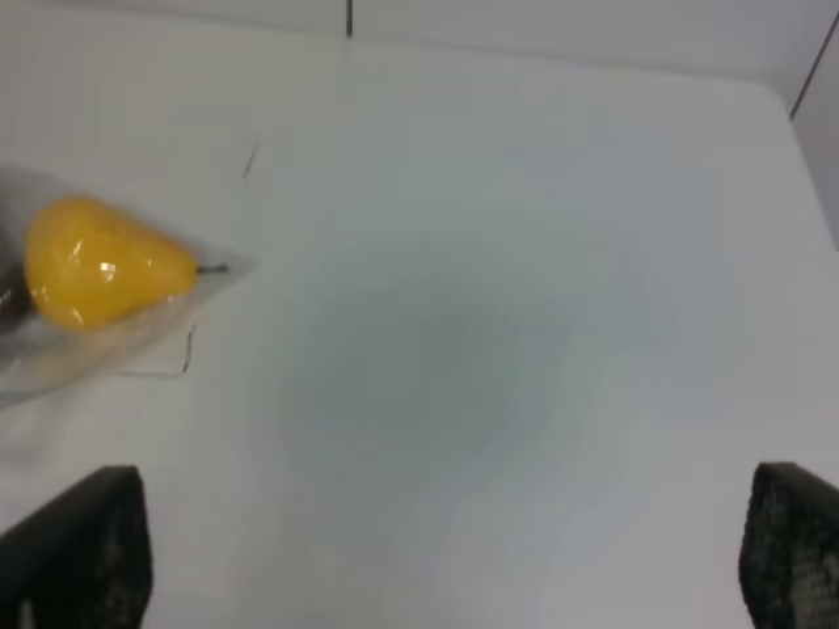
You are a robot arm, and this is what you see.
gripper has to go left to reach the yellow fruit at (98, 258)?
yes
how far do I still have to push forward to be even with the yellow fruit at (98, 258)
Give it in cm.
32.8 cm along the approach axis.
